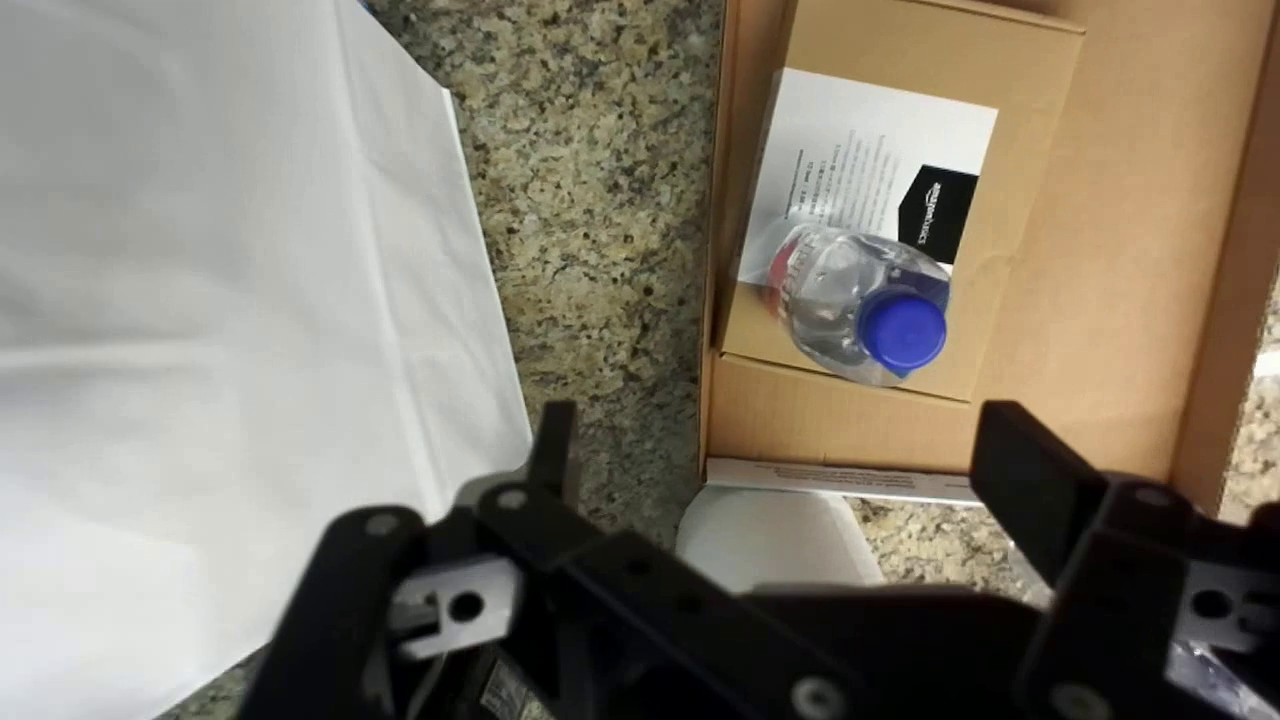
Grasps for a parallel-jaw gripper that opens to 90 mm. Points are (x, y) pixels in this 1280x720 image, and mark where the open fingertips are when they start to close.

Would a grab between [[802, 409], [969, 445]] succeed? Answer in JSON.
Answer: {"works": false, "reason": "misses"}

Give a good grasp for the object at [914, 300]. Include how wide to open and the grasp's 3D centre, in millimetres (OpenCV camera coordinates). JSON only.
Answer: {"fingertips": [[851, 404], [894, 228]], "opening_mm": 76, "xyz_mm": [95, -18, 306]}

